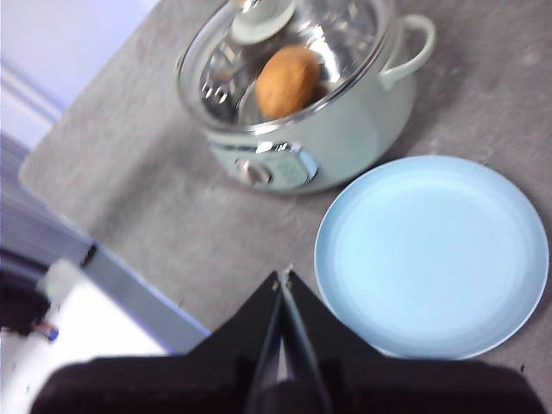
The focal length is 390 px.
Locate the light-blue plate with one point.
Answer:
(431,254)

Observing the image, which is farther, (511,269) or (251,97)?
(251,97)

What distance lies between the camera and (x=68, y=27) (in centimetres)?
127.5

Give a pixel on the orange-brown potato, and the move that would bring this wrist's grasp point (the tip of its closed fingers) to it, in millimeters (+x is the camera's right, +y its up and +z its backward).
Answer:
(289,82), offset (7, 162, -294)

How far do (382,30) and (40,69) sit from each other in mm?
1318

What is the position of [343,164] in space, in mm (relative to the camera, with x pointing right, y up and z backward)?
(62, 43, -399)

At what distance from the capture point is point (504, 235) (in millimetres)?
353

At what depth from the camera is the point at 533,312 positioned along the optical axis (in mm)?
318

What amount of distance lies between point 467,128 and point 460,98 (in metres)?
0.04

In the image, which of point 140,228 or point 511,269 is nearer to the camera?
point 511,269

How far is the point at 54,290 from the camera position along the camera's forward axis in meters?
0.56

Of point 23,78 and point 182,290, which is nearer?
point 182,290

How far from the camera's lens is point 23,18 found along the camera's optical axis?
1.18 metres

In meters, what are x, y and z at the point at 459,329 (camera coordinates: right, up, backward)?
(0.150, -0.106, -0.332)

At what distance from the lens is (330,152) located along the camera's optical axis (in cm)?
38.0

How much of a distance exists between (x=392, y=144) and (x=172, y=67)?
46.6cm

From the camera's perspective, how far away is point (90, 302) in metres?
0.52

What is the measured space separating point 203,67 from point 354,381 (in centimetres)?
45.5

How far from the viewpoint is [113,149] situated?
67.3 centimetres
